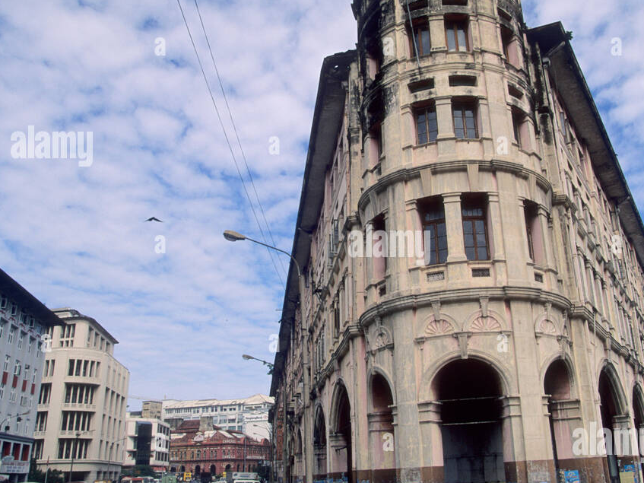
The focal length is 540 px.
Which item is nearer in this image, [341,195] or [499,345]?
[499,345]

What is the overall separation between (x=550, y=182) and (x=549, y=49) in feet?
27.9

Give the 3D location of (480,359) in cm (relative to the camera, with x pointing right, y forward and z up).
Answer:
(523, 1689, -387)

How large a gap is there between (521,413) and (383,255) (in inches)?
312

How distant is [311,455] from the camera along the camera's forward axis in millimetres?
17907

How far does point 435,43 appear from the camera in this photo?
21.5 m

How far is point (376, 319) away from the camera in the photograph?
19442 millimetres

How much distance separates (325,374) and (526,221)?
46.4 feet

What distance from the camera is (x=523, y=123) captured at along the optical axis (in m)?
21.3

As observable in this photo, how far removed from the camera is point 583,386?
59.6 ft

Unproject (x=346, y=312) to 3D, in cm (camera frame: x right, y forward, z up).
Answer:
(118, 2480, -331)

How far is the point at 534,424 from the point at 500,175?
8817 mm

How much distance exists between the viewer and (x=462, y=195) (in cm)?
1921

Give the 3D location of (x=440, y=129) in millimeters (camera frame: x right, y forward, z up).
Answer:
(4498, 20062, 4181)

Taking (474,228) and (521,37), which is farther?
(521,37)

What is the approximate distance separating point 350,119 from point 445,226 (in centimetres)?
850

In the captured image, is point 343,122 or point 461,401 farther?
point 343,122

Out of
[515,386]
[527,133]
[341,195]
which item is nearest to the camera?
[515,386]

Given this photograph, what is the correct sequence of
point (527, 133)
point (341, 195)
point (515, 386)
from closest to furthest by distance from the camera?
point (515, 386) < point (527, 133) < point (341, 195)

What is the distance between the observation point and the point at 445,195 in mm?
19011

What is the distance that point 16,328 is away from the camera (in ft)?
218

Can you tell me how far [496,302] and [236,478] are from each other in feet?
164

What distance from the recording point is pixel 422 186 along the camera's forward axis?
19448mm
